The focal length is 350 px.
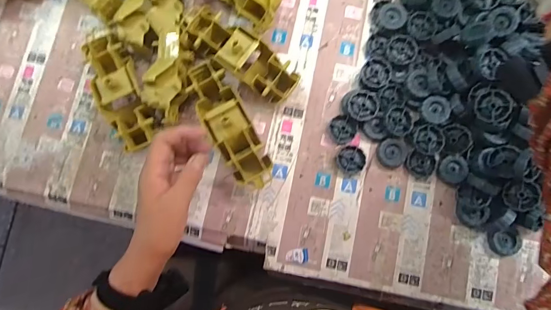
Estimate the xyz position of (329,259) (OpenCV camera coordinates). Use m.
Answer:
(0.072, 0.138, 0.469)

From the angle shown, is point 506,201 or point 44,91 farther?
point 44,91

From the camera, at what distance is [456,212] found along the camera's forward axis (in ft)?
1.551

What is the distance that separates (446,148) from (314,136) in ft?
0.583

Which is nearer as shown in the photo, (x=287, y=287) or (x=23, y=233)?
(x=287, y=287)

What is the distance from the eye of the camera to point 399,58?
1.579 feet

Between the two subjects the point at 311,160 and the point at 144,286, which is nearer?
the point at 144,286

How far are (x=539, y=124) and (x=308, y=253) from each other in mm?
294

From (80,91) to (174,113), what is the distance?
0.523 feet

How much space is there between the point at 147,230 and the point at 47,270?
1.329 m

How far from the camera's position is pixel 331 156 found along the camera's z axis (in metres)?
0.484

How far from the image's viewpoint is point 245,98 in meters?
0.501

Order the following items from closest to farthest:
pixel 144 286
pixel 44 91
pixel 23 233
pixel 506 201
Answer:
pixel 144 286 < pixel 506 201 < pixel 44 91 < pixel 23 233

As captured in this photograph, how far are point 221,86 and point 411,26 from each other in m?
0.274

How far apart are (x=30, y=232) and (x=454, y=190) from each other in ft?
4.682

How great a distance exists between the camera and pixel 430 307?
47.8cm

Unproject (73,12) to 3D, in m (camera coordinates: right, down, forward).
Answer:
(-0.304, -0.214, 0.530)

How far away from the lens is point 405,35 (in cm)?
48.3

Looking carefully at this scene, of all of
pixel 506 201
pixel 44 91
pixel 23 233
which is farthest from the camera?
pixel 23 233

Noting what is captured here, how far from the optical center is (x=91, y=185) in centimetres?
49.4

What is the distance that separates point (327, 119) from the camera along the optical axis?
49.1 cm

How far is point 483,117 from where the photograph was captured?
449 millimetres

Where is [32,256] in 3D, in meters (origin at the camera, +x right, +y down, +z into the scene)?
(-0.913, 0.381, 1.322)
